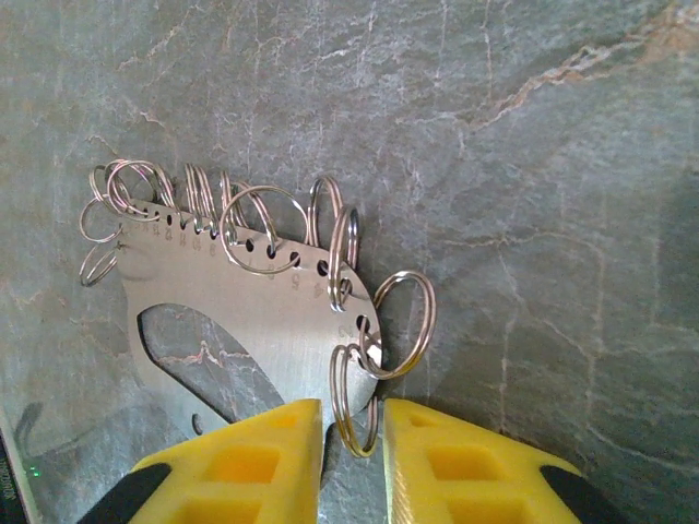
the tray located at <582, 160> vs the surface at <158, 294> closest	can't see any tray
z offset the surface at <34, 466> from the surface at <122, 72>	12.4 centimeters
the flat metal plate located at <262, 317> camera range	12.3 centimeters
